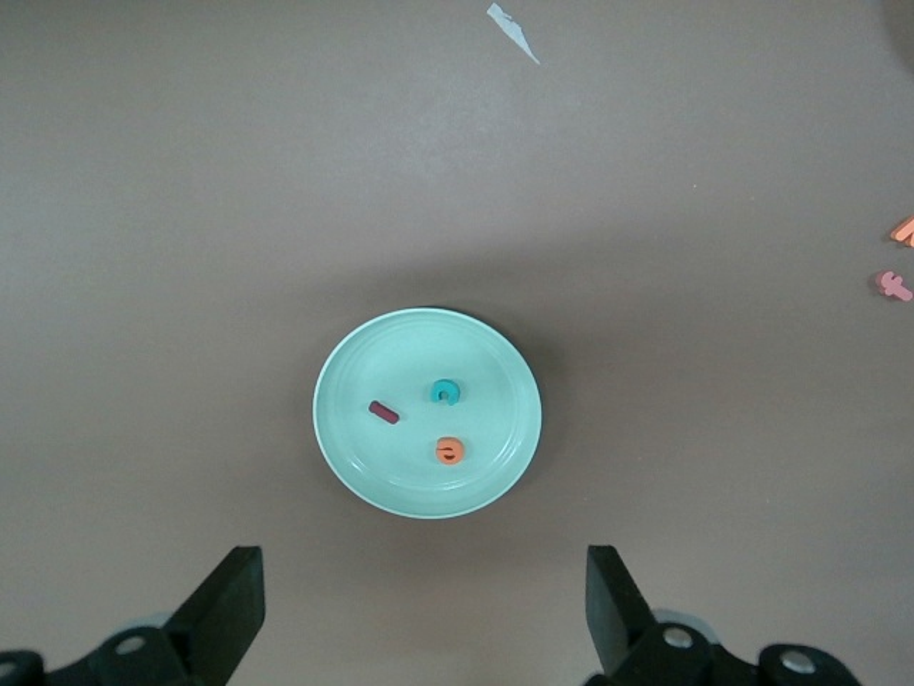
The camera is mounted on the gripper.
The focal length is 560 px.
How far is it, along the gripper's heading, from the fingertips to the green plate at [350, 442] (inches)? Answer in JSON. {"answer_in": 13.2}
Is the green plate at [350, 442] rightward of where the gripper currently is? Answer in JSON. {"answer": false}
